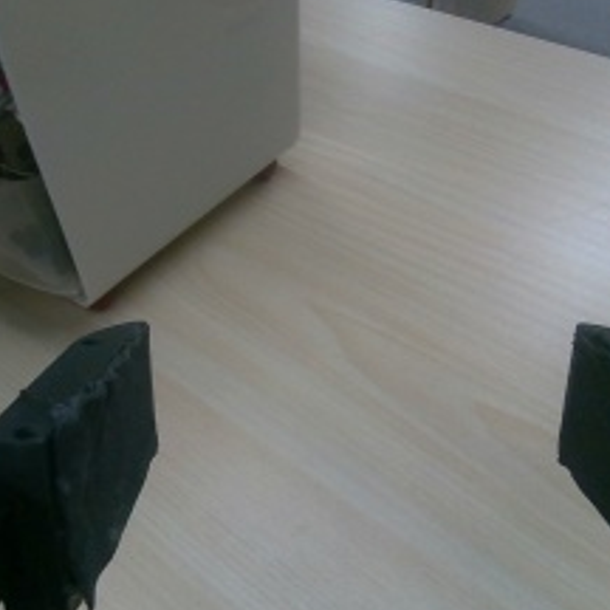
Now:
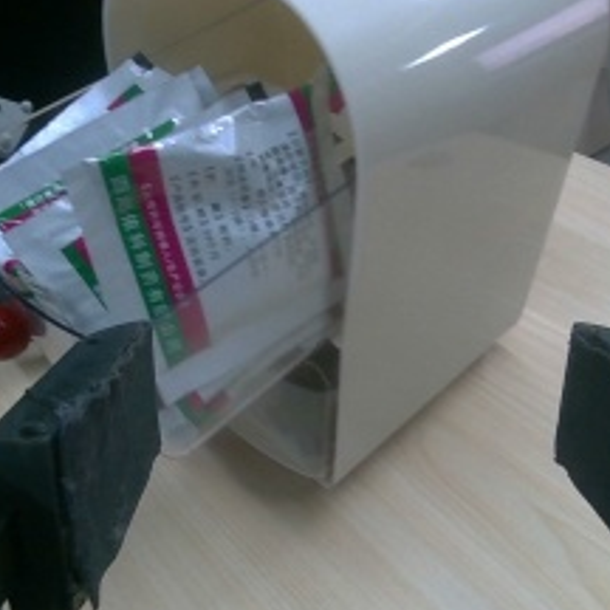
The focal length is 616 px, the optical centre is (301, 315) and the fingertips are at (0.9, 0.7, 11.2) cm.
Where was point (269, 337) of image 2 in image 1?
out of view
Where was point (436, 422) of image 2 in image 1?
[215, 242]
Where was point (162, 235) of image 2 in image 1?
out of view
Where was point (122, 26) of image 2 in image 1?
out of view
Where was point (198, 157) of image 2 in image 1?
out of view
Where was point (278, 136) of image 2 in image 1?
out of view
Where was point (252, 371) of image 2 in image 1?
out of view
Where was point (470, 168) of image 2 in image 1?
out of view
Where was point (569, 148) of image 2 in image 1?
out of view
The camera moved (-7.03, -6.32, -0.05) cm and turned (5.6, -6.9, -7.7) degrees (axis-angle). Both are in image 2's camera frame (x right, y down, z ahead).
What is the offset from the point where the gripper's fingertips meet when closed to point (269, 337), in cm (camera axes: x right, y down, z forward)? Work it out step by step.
In image 1: out of view, so can't triangulate
Depth by eye ≈ 18.6 cm
Right of the camera = (x - centre x) * depth / focal length = (269 - 301) * 18.6 / 616 = -1.0 cm
Down from the camera = (y - centre y) * depth / focal length = (337 - 315) * 18.6 / 616 = 0.7 cm
From the fingertips = (right, down, depth) - fingertips = (-1.0, 0.7, 18.6) - (0.9, 0.7, 11.2) = (-1.9, 0.0, 7.4) cm
Would the fingertips close on that exact spot? no
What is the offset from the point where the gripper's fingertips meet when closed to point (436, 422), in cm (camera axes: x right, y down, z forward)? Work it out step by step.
In image 1: (215, 242)
Lens distortion: small
With the camera's turn undone = (215, 242) rotated by (-5.6, 6.9, 7.7) degrees = (296, 297)
Shift in x = 296 - 436 = -140 px
Pixels from centre = 296 - 301 = -5 px
Depth = (focal length * move right - pixels from centre * move ahead) / shift = (616 * (-7.03) - (-5) * (-0.05)) / (-140) = (-4330.48 - 0.25) / (-140) = -4330.73 / (-140) = 30.9 cm
Right of the camera = (x - centre x) * depth / focal length = (436 - 301) * 30.9 / 616 = 6.8 cm
Down from the camera = (y - centre y) * depth / focal length = (422 - 315) * 30.9 / 616 = 5.4 cm
From the fingertips = (right, down, depth) - fingertips = (6.8, 5.4, 30.9) - (0.9, 0.7, 11.2) = (5.9, 4.7, 19.7) cm
Would the fingertips close on that exact spot? no
